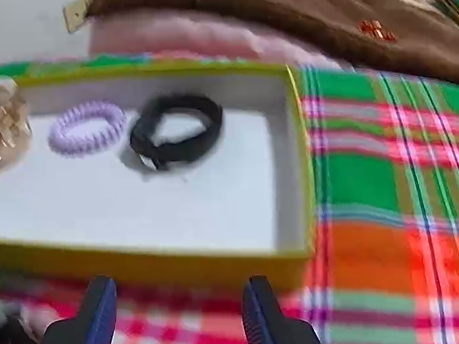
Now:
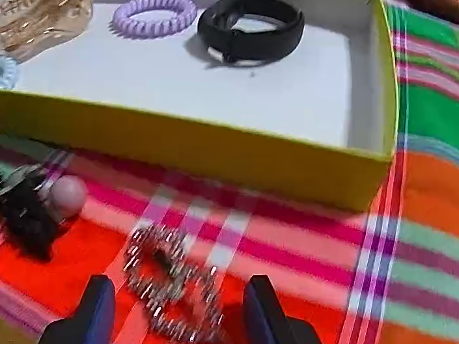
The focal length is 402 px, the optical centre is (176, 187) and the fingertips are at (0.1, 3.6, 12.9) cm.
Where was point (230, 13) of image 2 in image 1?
[156, 123]
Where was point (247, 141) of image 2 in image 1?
[186, 260]
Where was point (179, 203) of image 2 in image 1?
[139, 313]
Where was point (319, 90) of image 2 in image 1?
[246, 182]
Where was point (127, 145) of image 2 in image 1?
[86, 272]
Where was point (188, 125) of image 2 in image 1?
[133, 255]
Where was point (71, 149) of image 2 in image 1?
[38, 276]
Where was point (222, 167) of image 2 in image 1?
[170, 277]
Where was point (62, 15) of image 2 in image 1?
[4, 141]
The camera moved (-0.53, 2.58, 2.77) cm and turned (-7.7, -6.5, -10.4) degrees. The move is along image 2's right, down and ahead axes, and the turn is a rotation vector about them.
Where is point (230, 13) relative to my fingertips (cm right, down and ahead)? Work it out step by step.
Match in image 1: (156, 123)
Lens distortion: too large to triangulate
Estimated depth ≈ 22.1 cm
Right of the camera ≈ 3.2 cm
Down from the camera ≈ -10.3 cm
From the fingertips = (right, down, depth) - fingertips = (3.2, -10.3, 22.1) - (0.1, 3.6, 12.9) = (3.1, -13.9, 9.2) cm
Between the fingers? no
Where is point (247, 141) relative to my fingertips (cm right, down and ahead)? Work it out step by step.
Match in image 1: (186, 260)
Lens distortion: small
Without the rotation = (186, 260) rotated by (7.7, 6.5, 10.4) degrees = (223, 210)
Parallax in y = 210 - 141 = 69 px
Pixels from centre = 210 - 187 = 23 px
Depth = (focal length × move down - pixels from centre × move ahead) / parallax = (402 × 2.58 - 23 × 2.77) / 69 = (1037.16 - 63.71) / 69 = 973.45 / 69 = 14.1 cm
Right of the camera = (x - centre x) × depth / focal length = (247 - 176) × 14.1 / 402 = 2.5 cm
Down from the camera = (y - centre y) × depth / focal length = (141 - 187) × 14.1 / 402 = -1.6 cm
From the fingertips = (right, down, depth) - fingertips = (2.5, -1.6, 14.1) - (0.1, 3.6, 12.9) = (2.4, -5.2, 1.2) cm
Between the fingers? no
